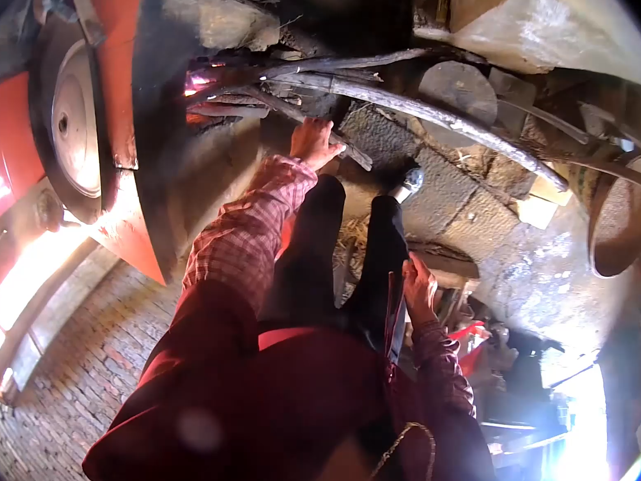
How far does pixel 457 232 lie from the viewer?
98.0 cm

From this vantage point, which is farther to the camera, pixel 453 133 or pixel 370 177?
pixel 370 177

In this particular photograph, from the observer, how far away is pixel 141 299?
3.710 feet

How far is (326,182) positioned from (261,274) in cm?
53.8

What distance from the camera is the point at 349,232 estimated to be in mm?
1137

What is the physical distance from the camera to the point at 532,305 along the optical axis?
1.054 metres

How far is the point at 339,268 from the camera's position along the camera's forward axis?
116.7cm

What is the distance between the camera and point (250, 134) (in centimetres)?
78.3

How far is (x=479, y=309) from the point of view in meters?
1.178

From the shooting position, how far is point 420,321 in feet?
1.418

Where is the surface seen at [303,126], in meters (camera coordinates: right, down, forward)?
(-0.030, -0.214, 0.443)

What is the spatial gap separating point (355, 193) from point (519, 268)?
37.48 inches

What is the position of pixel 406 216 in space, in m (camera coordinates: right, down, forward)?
(0.365, -0.103, 1.030)

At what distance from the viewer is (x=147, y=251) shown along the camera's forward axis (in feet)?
1.666

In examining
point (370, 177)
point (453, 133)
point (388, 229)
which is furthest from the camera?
point (370, 177)

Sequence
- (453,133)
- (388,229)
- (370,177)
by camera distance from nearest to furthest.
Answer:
(453,133), (388,229), (370,177)

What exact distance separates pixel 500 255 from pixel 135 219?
138.5 centimetres

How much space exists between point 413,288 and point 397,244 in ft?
0.795

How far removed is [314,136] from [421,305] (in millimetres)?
368

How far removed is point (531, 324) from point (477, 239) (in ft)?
2.671

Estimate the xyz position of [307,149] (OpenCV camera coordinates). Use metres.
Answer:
(-0.022, -0.157, 0.416)

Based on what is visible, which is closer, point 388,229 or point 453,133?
point 453,133
